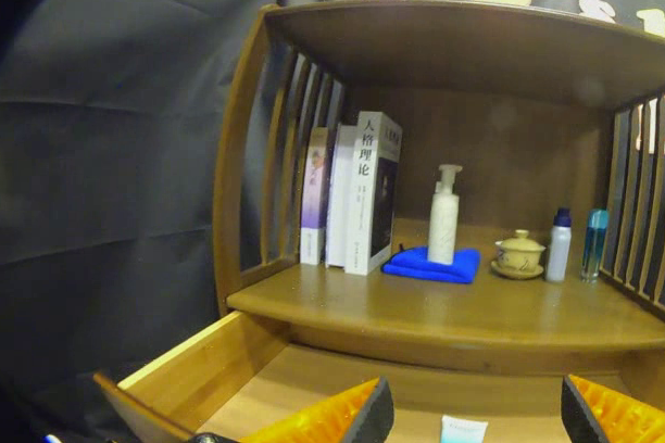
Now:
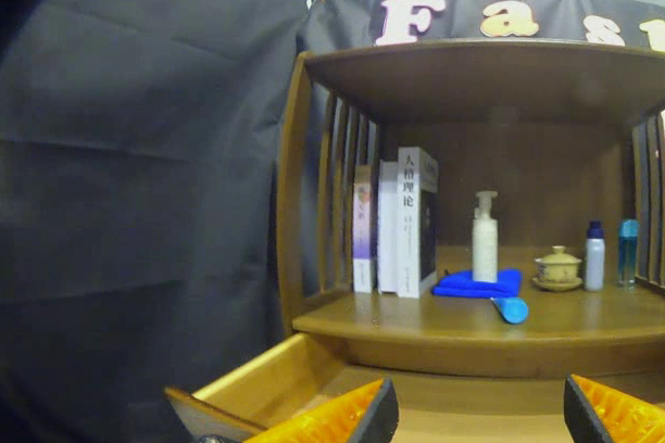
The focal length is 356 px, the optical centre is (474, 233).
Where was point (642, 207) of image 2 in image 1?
[615, 198]
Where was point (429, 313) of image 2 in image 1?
[377, 293]
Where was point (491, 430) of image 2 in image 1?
[433, 429]
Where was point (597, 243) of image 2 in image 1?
[563, 232]
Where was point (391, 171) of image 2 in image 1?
[349, 135]
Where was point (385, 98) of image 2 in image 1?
[352, 56]
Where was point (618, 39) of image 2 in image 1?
[612, 23]
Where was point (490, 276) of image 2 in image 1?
[446, 257]
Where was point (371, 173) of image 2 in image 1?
[328, 136]
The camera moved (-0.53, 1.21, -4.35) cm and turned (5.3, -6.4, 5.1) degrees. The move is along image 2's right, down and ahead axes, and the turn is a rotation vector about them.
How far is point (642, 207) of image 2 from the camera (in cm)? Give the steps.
In image 1: (615, 198)
Lens distortion: too large to triangulate
Depth: about 64.8 cm
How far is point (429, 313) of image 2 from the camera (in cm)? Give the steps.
In image 1: (377, 293)
Lens distortion: too large to triangulate
Depth: about 46.5 cm
